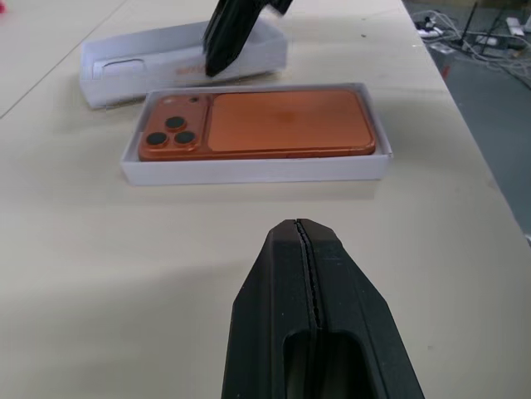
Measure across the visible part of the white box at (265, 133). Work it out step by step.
Physical span ≈ 18.8 cm
Edges: (132, 137), (383, 130)
Span in pixels = √((383 - 132)² + (137 - 130)²) = 251 px
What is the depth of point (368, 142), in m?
0.219
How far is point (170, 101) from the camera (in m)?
0.262
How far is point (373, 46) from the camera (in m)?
0.368
